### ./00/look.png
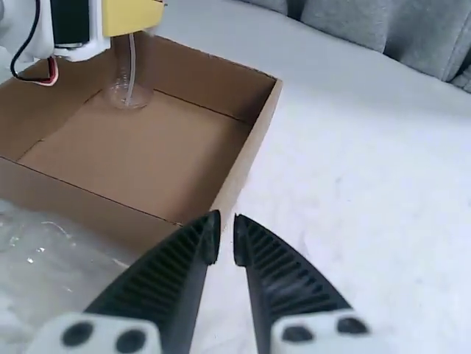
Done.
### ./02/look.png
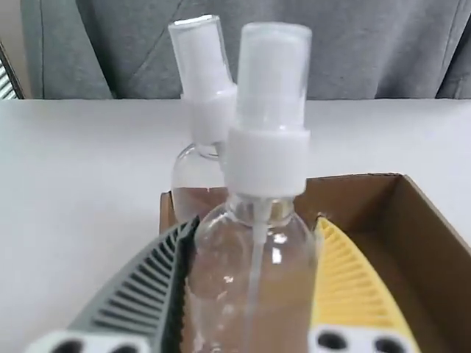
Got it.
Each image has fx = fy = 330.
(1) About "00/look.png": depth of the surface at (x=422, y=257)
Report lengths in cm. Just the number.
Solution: 24.5
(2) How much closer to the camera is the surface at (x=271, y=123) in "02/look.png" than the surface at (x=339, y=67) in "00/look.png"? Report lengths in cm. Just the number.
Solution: 30.5
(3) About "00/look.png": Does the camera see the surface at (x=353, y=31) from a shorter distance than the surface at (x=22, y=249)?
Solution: Nope.
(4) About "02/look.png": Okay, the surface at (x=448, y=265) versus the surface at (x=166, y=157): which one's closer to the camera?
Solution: surface at (x=448, y=265)
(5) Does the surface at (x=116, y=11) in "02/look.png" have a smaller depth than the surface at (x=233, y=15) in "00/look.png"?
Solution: Yep.
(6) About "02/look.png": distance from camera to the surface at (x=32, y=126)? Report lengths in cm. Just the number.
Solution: 42.5
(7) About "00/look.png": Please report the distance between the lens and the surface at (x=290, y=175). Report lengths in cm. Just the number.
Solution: 27.1
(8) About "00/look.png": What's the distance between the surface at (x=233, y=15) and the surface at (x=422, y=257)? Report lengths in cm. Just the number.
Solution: 35.2
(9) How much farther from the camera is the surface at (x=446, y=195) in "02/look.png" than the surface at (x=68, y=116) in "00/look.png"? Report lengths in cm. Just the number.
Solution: 4.4
